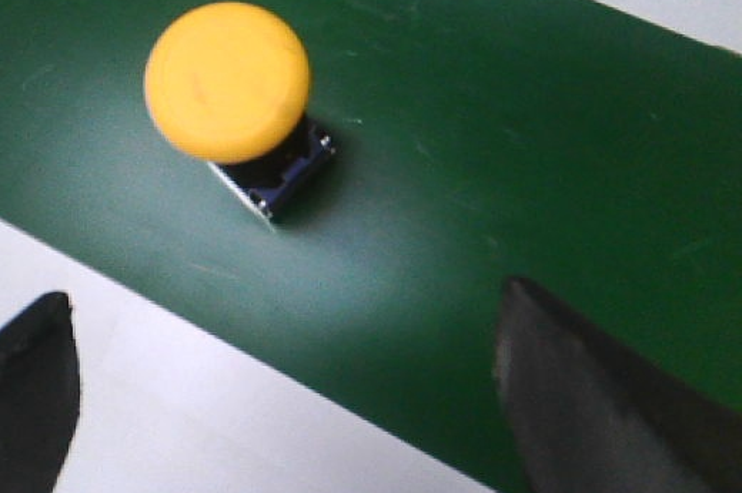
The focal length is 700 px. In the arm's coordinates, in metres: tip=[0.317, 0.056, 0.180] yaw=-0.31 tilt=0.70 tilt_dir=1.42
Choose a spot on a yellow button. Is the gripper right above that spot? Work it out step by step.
Yellow button: at (226, 86)
Where the gripper would land: (334, 358)
Offset right in the image ≈ -0.014 m
Offset up in the image ≈ 0.050 m
Image right, in the arm's axes = (cos(yaw), sin(yaw)) = (cos(-0.31), sin(-0.31)) = (0.952, -0.305)
Image up, in the arm's axes = (-sin(yaw), cos(yaw)) = (0.305, 0.952)
Move = offset right × image right + offset up × image up = -0.014 × (0.952, -0.305) + 0.050 × (0.305, 0.952) = (0.002, 0.052) m
Target = tip + move = (0.317, 0.056) + (0.002, 0.052) = (0.319, 0.108) m
Distance to move = √(0.002² + 0.052²) = 0.052 m
Lined up (within 0.02 m)? 0.052 ≥ 0.02, so no
